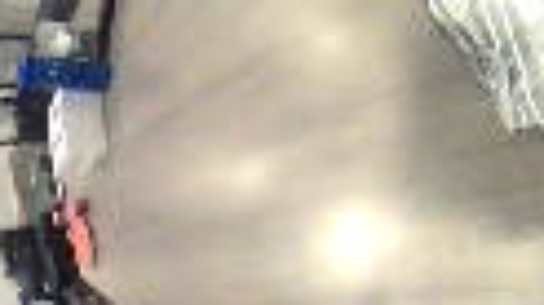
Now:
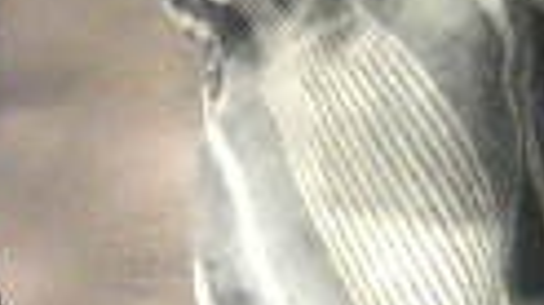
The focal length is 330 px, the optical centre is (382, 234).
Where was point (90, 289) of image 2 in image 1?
[293, 144]
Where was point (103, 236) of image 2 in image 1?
[320, 106]
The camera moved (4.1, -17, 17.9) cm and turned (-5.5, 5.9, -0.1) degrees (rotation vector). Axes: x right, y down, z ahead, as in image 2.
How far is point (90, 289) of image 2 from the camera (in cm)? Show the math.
In image 1: (293, 144)
Lens distortion: too large to triangulate
Estimated depth ≈ 15.9 cm
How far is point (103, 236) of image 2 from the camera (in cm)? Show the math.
In image 1: (320, 106)
Lens distortion: too large to triangulate
Estimated depth ≈ 13.6 cm
